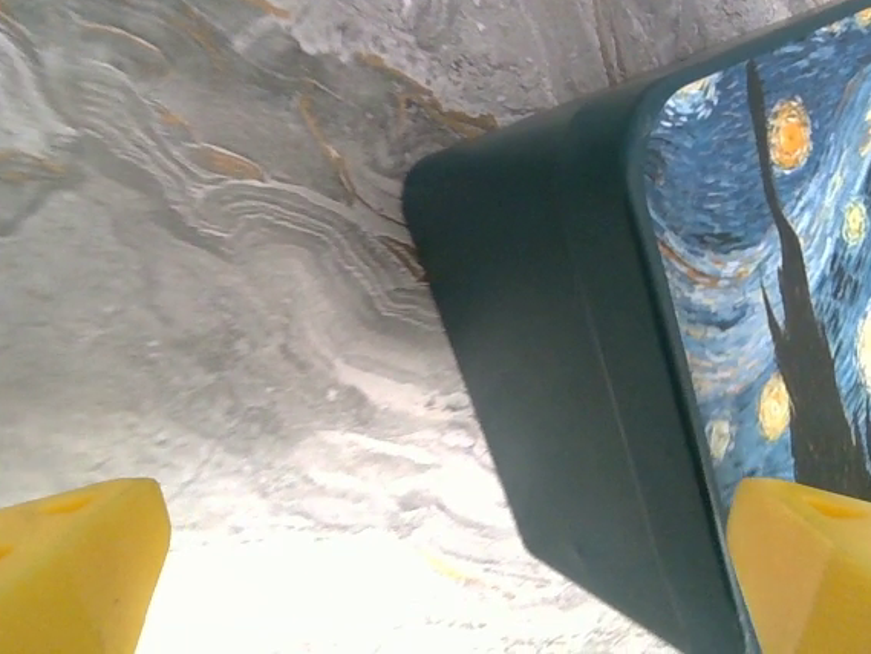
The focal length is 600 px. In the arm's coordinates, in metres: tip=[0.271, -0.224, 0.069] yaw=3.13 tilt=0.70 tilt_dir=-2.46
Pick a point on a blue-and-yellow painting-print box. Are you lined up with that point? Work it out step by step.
Blue-and-yellow painting-print box: at (669, 262)
Where the gripper would land if lowered vertically: (316, 432)
Offset right in the picture ≈ 0.026 m
Offset up in the picture ≈ 0.038 m
Picture right, in the arm's axes = (cos(yaw), sin(yaw)) = (cos(3.13), sin(3.13)) = (-1.000, 0.012)
Picture up, in the arm's axes = (-sin(yaw), cos(yaw)) = (-0.012, -1.000)
Move = offset right · picture right + offset up · picture up = 0.026 · (-1.000, 0.012) + 0.038 · (-0.012, -1.000) = (-0.026, -0.038) m
Goal = tip + move = (0.271, -0.224) + (-0.026, -0.038) = (0.245, -0.262) m
Distance to move = √((-0.026)² + (-0.038)²) = 0.046 m
Lined up (within 0.02 m)? 0.046 ≥ 0.02, so no
